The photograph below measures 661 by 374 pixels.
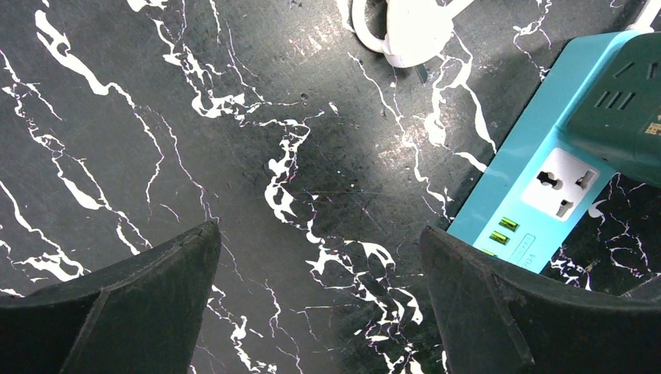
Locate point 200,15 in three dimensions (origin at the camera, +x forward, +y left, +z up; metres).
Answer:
(0.185, 0.068, 0.096)

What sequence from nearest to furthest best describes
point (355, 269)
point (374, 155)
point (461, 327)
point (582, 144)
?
point (461, 327), point (582, 144), point (374, 155), point (355, 269)

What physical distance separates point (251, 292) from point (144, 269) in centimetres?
15.5

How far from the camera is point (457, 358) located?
10.8 cm

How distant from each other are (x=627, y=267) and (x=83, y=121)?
375mm

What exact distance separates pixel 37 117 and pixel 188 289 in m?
0.168

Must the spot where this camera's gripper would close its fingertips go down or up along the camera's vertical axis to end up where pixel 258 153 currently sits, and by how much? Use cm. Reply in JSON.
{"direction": "up", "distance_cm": 4.0}

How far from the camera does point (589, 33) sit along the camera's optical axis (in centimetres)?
19.2

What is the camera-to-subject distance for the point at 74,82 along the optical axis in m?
0.193

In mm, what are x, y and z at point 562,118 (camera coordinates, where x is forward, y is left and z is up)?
(170, -121, 37)

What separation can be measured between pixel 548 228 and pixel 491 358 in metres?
0.138

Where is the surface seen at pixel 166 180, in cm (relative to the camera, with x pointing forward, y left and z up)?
(21.1, 9.9, 0.6)

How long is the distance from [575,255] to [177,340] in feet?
0.840

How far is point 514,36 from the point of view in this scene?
191 mm

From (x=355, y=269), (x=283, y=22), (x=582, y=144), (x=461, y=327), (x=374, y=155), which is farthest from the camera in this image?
(x=355, y=269)

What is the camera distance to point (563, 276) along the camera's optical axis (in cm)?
23.8

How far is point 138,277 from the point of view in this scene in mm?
85

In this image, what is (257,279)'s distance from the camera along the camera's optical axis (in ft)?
0.763

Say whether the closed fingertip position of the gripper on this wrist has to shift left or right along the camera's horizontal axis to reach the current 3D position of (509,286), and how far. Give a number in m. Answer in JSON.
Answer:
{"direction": "right", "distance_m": 0.047}

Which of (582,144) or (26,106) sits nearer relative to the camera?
(582,144)

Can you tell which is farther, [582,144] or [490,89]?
[490,89]

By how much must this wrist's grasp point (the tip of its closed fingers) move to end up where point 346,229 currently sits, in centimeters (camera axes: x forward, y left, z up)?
(7.4, -1.7, -0.8)

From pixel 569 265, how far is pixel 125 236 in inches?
12.05

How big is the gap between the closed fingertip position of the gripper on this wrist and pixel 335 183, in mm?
69

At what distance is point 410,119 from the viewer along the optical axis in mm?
204

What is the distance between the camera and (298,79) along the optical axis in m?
0.196
